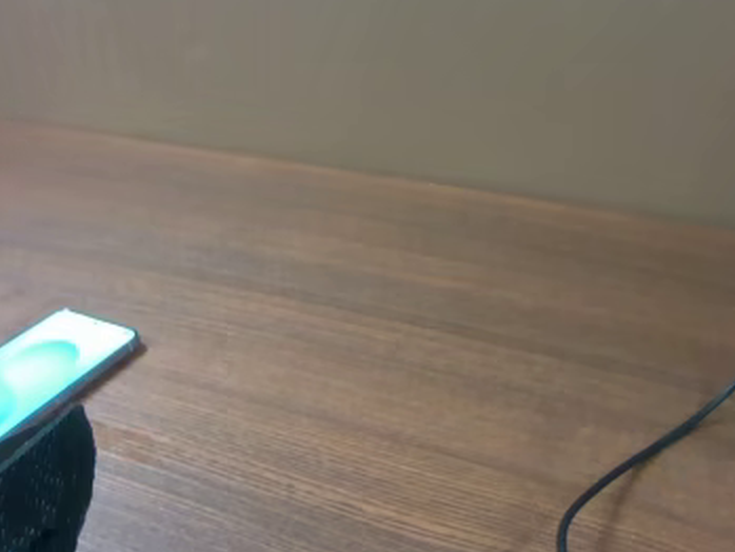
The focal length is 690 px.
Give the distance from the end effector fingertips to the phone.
About 35.7 cm.
